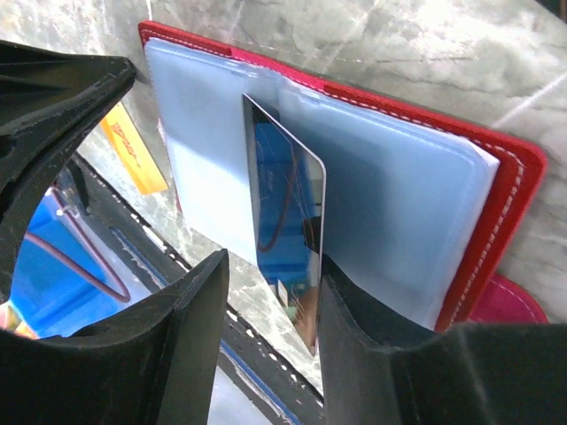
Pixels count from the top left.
For the silver-grey card at column 292, row 213, what's the left/right correction for the gripper? In cm, please. Round it. Answer in JSON. Count left as positive.
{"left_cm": -1}
Estimate how far from the lens the silver-grey card at column 292, row 213 is. In cm, please. Round it. Answer in JSON.
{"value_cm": 14}
